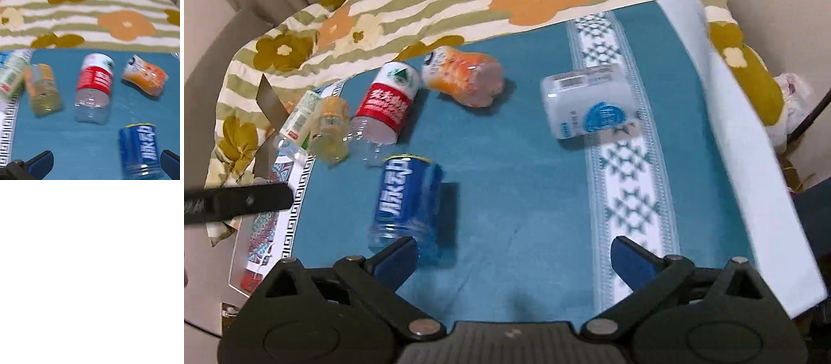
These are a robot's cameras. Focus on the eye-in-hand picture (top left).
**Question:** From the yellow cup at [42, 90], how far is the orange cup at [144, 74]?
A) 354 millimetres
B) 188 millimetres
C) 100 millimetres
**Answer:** B

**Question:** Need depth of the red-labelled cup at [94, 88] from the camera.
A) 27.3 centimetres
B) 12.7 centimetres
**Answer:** A

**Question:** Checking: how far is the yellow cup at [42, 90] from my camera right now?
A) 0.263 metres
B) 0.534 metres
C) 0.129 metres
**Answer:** A

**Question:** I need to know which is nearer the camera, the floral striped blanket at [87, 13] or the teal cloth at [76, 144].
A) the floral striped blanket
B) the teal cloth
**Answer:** B

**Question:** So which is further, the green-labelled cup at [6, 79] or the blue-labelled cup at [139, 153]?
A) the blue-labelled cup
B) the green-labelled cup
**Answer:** B

